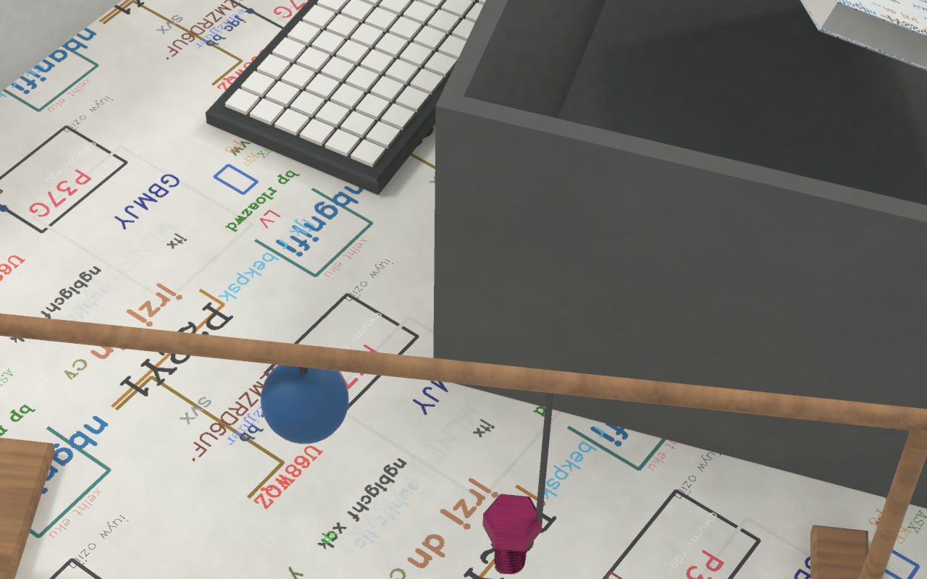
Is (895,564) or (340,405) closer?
(340,405)

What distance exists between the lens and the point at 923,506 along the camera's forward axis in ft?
3.376

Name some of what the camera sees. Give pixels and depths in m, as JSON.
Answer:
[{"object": "ball", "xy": [304, 403], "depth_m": 0.820}]

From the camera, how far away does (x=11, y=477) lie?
101.8cm

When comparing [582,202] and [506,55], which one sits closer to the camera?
[582,202]

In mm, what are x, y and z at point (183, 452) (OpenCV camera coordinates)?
(-158, 92, 1046)

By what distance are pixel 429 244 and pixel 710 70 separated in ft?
0.802

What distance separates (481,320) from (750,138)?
0.279m

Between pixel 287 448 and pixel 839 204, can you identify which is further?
pixel 287 448

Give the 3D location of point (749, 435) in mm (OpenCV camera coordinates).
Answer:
(159, 81, 1030)

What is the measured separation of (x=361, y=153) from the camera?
3.861 feet

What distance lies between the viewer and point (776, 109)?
122.9 centimetres

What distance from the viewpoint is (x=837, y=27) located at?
1.050 m

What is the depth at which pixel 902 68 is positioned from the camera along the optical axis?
4.123 feet

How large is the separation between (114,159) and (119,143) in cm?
1.5

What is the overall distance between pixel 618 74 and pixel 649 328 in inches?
12.10

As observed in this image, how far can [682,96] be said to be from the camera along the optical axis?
1235mm

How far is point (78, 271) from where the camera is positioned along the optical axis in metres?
1.131
